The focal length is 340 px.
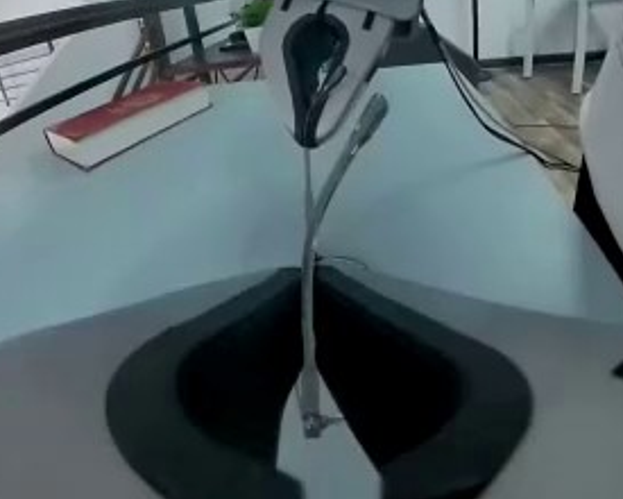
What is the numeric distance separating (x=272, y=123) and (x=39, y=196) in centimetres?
36.5

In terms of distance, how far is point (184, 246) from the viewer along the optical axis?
31.3 cm

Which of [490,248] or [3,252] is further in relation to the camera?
[3,252]

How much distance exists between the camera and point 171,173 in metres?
0.419

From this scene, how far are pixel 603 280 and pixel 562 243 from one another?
42 millimetres

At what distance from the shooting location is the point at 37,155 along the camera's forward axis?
20.77 inches

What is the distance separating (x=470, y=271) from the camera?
243 mm

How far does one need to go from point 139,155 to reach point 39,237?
0.647 ft

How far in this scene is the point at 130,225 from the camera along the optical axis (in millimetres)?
344

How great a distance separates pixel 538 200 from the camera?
0.899 ft

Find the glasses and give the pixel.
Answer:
(318, 216)

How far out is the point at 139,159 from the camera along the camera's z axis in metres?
0.466

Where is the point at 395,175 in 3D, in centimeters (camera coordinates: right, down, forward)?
(8.7, -7.2, 34.4)

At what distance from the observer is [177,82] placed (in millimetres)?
603

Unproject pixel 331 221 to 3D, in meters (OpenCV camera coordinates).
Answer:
(0.018, -0.024, 0.310)

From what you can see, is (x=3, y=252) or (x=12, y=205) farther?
(x=12, y=205)

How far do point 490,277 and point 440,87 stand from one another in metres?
0.403
